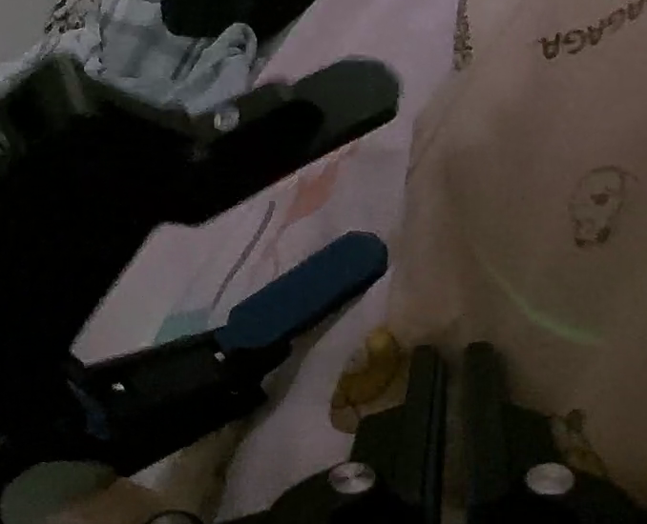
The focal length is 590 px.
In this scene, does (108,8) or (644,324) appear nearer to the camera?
(644,324)

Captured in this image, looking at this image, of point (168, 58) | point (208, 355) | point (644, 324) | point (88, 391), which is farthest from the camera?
point (168, 58)

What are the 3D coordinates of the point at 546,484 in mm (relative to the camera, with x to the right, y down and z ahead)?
(30, 33, 76)

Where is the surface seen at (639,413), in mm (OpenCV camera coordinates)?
(48, 25, 80)

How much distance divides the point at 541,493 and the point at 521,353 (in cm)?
3.6

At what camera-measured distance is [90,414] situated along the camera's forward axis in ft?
0.428

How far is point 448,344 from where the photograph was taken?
126 millimetres

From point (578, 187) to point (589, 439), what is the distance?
47 mm

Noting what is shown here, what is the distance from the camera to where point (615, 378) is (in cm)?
8.6

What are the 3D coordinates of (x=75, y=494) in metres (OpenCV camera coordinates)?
(-0.059, 0.053, 0.119)

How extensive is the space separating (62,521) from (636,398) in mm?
118

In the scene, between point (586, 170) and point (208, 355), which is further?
point (208, 355)

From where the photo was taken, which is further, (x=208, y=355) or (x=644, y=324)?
(x=208, y=355)

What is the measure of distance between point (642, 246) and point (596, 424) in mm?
31

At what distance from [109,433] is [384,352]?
7.3cm

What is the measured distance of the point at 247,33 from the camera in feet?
1.832

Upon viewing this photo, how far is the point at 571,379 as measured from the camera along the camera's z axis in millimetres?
95

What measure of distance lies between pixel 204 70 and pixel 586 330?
51.7 centimetres

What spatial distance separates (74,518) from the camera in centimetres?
11.5

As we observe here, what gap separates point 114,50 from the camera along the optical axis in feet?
2.182

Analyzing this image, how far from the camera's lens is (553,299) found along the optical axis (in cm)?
10.2

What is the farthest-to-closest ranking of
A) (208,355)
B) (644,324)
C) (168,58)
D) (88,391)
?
(168,58)
(208,355)
(88,391)
(644,324)

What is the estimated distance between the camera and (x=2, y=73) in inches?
27.27
